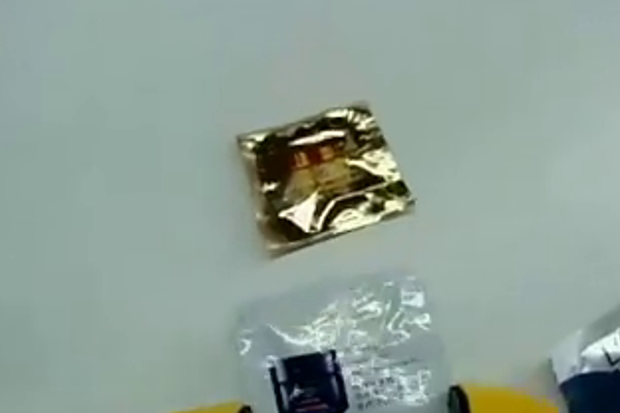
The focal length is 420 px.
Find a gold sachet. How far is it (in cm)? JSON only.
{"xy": [326, 175], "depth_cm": 17.9}
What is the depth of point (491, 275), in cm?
15.3
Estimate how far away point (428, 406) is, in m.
0.131
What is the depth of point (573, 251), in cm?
15.4
